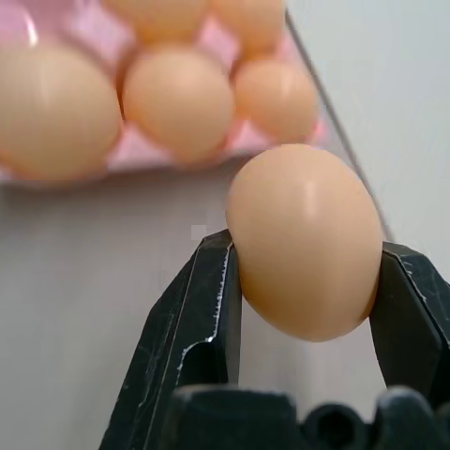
(1) In a horizontally flipped print of this photo, which half, right or left, should you tell a friend to check for the pink carton seen at (80,22)?
Solution: Right
(2) Suppose a camera move to centre the pink carton seen at (80,22) is too large. Which side of centre will the pink carton seen at (80,22) end up on, left or right?
Solution: Right
